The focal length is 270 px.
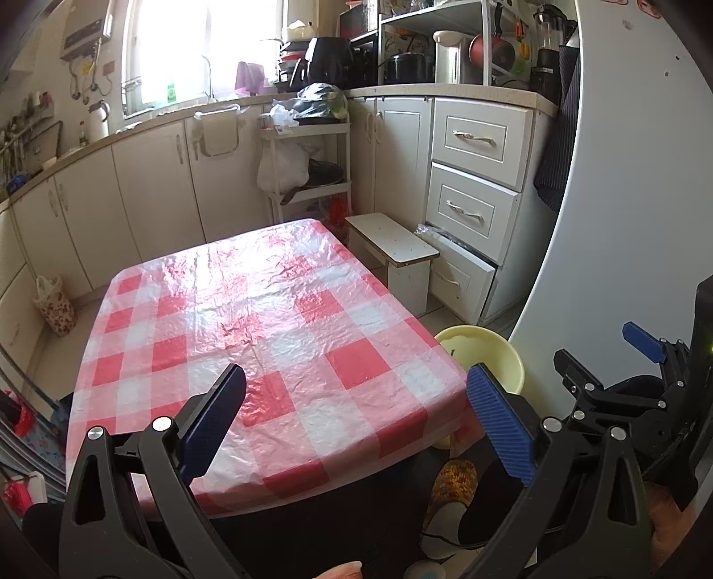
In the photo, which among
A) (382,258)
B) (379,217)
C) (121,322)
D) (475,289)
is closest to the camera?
(121,322)

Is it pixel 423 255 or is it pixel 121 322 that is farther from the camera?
pixel 423 255

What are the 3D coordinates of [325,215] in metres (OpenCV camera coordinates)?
(-0.141, -0.363, 1.302)

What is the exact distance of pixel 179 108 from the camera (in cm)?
111.8

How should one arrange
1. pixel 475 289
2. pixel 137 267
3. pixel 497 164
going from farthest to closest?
pixel 475 289 > pixel 497 164 > pixel 137 267

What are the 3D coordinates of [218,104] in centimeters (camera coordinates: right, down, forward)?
(-58.1, -78.8, 86.2)

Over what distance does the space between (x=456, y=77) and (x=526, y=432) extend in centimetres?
115.3

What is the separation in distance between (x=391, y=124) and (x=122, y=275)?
3.206ft

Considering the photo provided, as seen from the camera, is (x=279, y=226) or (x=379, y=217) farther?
(x=379, y=217)

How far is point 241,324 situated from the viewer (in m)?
0.345

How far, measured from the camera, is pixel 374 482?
51.8 cm

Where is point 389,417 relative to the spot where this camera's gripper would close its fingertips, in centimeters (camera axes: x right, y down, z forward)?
(3.2, 8.5, 10.7)

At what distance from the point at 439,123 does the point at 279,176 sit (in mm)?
631

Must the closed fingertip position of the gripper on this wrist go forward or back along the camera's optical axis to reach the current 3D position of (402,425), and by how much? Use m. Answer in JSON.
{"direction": "forward", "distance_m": 0.101}

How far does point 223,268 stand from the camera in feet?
1.491

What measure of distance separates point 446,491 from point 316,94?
1333 millimetres

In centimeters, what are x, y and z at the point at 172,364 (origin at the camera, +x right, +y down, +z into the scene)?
(-22.9, 9.3, 28.1)

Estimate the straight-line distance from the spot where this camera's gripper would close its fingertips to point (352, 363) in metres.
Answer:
0.170

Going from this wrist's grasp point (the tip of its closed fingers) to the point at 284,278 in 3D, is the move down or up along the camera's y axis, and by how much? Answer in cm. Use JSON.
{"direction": "up", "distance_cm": 5.4}

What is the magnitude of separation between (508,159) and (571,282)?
35.0 cm

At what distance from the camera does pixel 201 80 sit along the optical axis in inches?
43.39

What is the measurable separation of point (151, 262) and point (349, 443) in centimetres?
54.4

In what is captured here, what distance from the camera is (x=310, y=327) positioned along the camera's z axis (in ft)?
1.122

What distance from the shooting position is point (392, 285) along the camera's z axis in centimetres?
86.0

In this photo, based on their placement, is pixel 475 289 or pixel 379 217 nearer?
pixel 475 289

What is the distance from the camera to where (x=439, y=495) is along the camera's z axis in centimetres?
42.1

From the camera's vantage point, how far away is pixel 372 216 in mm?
1062
